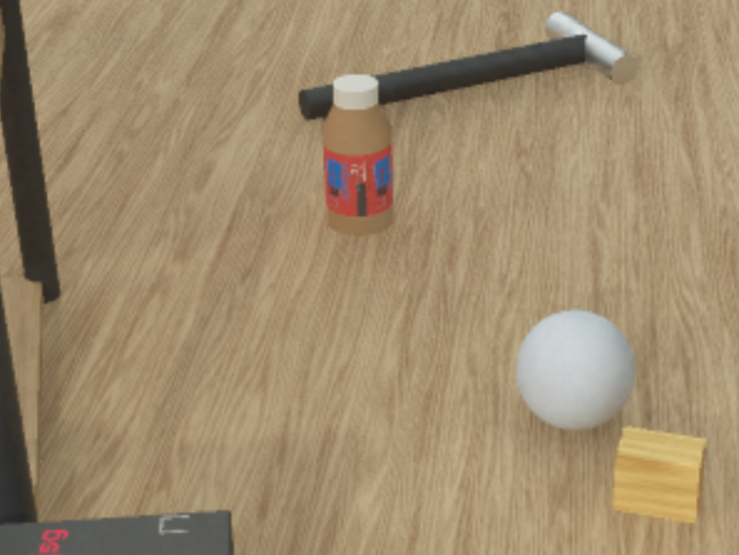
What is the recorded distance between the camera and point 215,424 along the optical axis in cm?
90.7

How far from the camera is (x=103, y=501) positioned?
2.793ft

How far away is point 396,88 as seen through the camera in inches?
49.65

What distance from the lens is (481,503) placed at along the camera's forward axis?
2.746ft

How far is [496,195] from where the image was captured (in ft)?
3.724

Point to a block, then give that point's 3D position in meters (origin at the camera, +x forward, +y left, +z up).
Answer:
(658,474), at (0.807, -0.148, -0.101)

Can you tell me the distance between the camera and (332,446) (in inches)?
34.83

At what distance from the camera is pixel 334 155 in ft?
3.491
